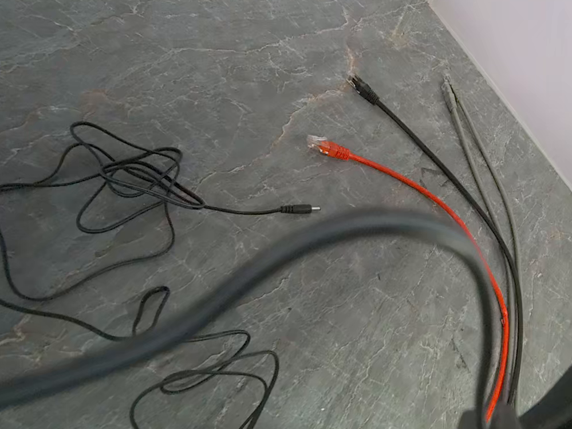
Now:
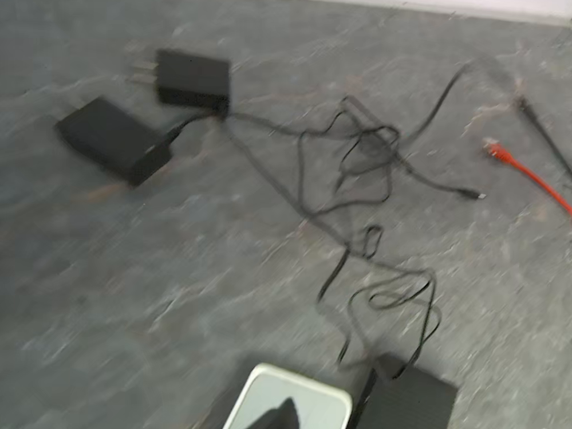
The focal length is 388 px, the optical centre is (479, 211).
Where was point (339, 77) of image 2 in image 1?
[69, 95]
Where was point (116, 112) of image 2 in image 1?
out of view
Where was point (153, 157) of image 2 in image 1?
out of view
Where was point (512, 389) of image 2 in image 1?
[383, 425]
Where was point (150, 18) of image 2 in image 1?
out of view
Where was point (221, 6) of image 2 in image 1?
out of view
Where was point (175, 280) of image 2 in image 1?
out of view
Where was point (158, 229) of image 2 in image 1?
out of view
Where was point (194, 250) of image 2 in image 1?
out of view
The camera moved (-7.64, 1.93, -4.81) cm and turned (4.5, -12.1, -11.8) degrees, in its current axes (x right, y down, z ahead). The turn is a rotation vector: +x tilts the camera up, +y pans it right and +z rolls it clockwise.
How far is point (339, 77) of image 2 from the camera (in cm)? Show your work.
Match in image 1: (69, 95)
Lens distortion: small, but non-square pixels can throw off triangulation
Depth ≈ 41.0 cm
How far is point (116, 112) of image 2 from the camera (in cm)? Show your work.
Match in image 1: out of view, so can't triangulate
Depth ≈ 27.0 cm
